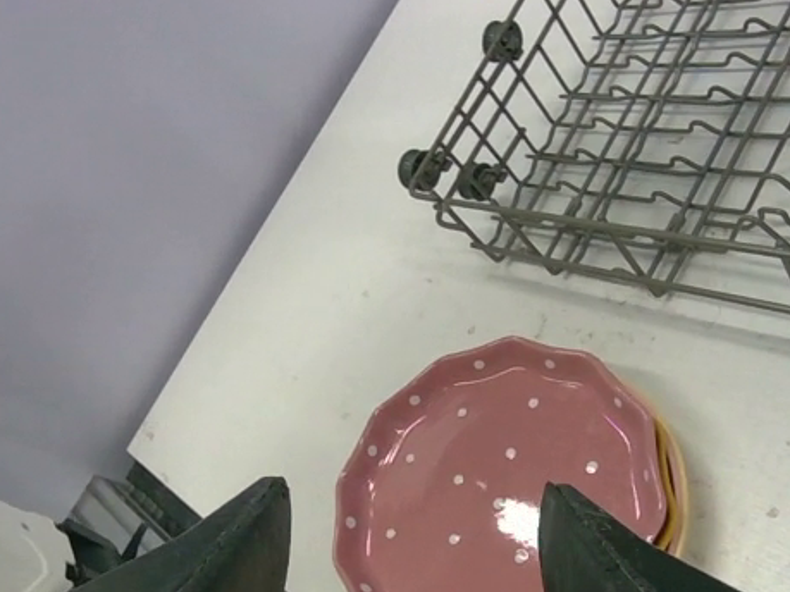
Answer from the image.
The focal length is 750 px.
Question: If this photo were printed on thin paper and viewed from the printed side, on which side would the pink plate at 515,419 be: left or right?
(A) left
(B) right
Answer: (B) right

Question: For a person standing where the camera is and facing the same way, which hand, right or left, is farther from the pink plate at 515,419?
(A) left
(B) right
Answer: (A) left

